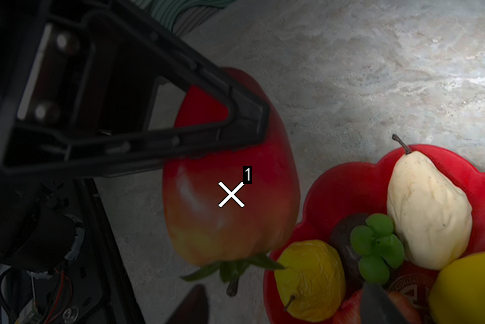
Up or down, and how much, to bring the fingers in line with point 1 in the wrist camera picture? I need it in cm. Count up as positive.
+2.5
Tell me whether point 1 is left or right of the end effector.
left
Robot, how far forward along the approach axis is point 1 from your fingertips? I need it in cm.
2.0
